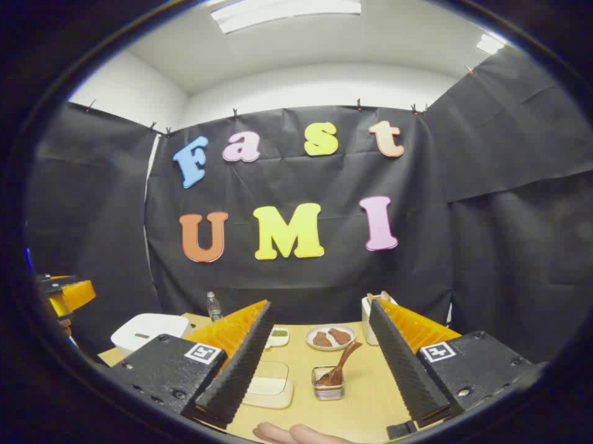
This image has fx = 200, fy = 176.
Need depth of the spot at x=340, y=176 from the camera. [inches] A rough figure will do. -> 41in
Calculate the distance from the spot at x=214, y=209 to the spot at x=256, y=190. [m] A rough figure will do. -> 0.28m
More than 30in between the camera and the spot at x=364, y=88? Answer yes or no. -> yes
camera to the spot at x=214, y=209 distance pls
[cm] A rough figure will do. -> 107cm
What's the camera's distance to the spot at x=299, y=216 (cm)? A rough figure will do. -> 104cm
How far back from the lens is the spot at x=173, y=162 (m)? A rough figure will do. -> 1.15m
